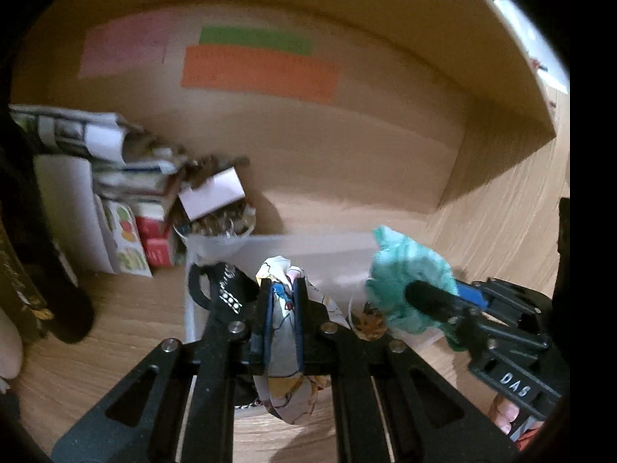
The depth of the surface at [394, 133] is 0.299 meters.
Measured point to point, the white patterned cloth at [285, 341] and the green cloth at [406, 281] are 0.083 meters apart.
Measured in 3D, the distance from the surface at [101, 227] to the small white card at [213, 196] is 0.130 meters.
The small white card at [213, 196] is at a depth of 0.230 meters.
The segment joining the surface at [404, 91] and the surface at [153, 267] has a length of 0.445 meters.
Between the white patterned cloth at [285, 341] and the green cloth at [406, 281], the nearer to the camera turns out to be the white patterned cloth.
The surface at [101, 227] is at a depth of 0.163 meters.
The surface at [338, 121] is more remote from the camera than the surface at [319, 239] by 0.040 meters.
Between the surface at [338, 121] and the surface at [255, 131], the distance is 0.118 meters.
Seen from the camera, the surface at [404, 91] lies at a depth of 0.255 meters.
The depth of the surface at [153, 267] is 0.242 meters.
